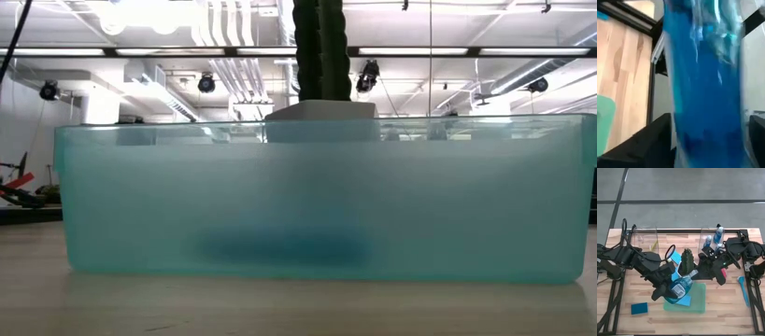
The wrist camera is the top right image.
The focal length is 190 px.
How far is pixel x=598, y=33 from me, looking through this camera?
566 millimetres
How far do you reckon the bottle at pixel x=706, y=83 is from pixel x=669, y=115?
31 millimetres
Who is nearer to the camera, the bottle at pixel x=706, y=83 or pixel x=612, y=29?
the bottle at pixel x=706, y=83
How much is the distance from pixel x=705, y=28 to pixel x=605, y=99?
395 millimetres
